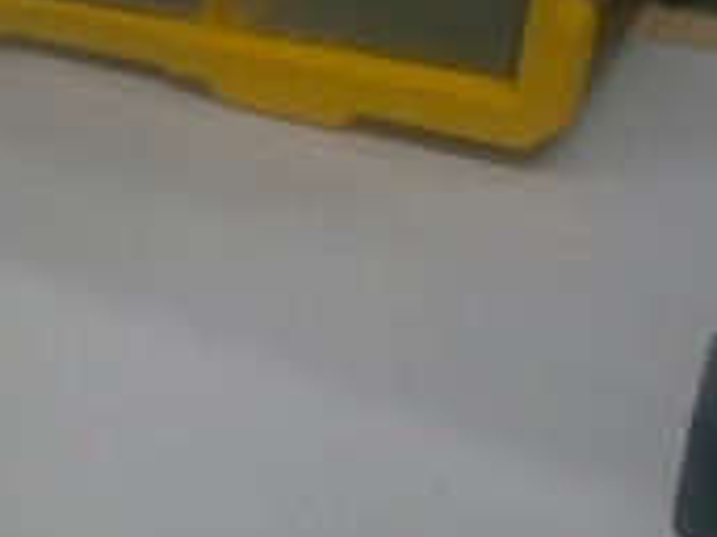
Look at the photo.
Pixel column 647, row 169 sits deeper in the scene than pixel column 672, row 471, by 10.5 cm.
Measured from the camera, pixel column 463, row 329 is 25.1 cm away.
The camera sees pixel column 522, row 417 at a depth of 22.6 cm.
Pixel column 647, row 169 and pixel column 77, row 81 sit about 21.9 cm from each other.
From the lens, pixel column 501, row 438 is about 22.0 cm away.
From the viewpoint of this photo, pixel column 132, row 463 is 20.7 cm away.
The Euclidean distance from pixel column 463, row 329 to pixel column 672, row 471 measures 6.3 cm.
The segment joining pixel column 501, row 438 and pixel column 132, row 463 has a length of 8.7 cm.
